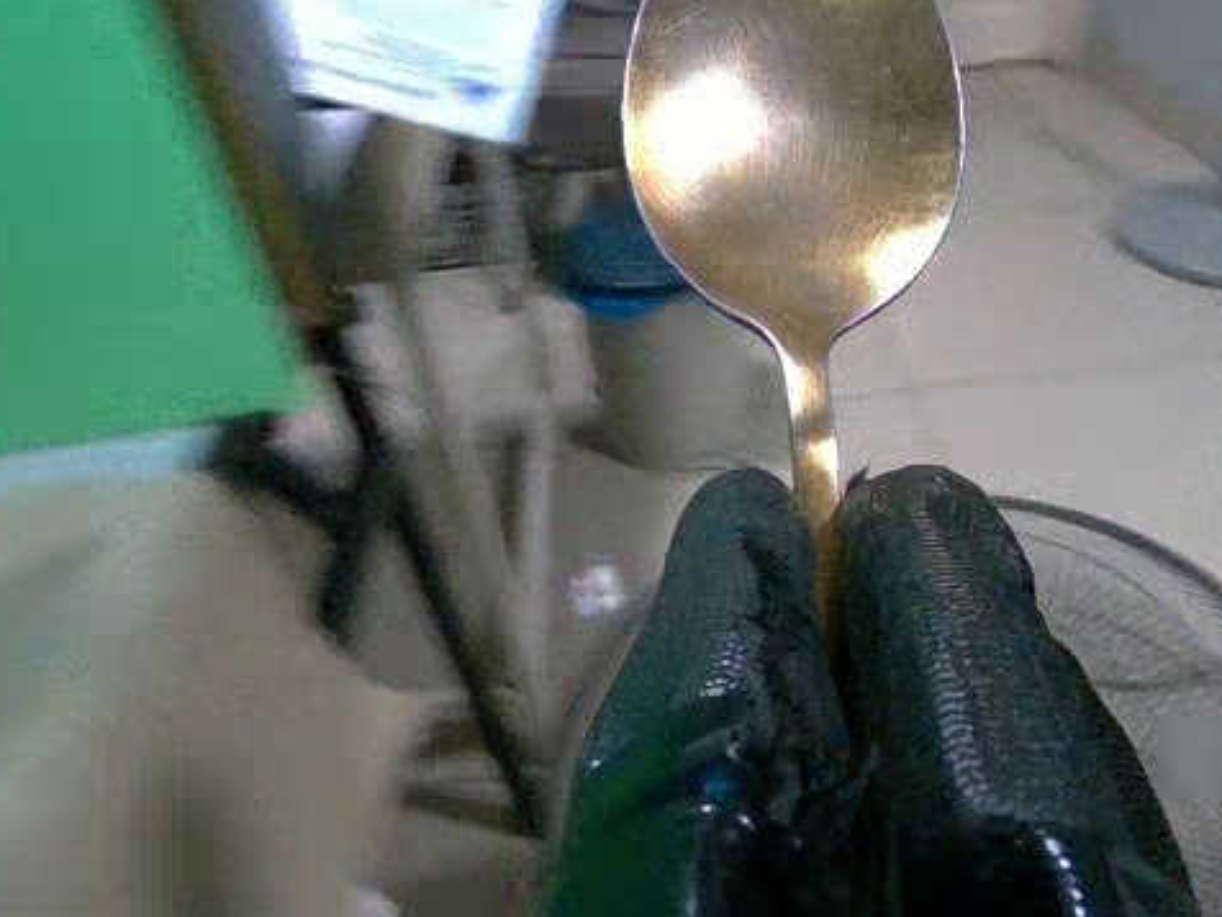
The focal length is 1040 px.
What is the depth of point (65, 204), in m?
0.299
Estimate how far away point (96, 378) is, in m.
0.332
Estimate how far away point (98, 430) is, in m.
0.342
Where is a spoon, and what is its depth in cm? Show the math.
Pixel: (789, 93)
Opposite edges: (701, 292), (959, 179)
Span in pixels = √((959 - 701)² + (292 - 179)²) = 282 px
Actual span ≈ 3.4 cm
Depth = focal length × actual span / span in pixels = 1040 × 3.4 / 282 = 12.5 cm
